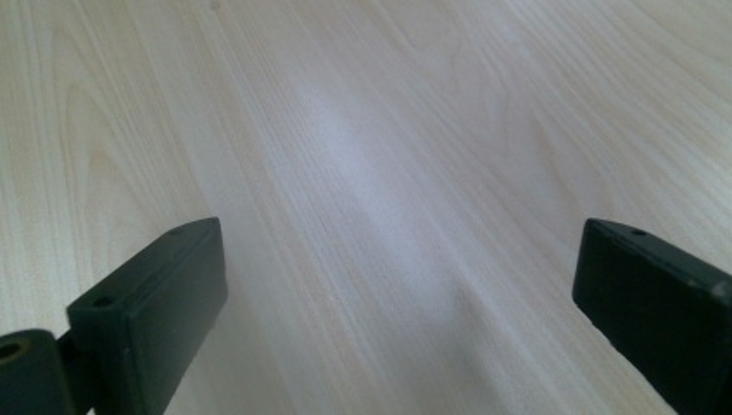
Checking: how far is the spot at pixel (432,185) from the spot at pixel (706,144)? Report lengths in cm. Looks like 13.1 cm.
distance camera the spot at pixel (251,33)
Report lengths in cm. 19.5 cm from the camera.
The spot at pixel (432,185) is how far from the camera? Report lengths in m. Estimated at 0.165 m.
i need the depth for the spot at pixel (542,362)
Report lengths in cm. I'd say 13.9 cm.
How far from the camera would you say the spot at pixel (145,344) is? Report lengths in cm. Close to 6.4 cm.
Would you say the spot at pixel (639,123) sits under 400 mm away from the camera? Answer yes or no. Yes.
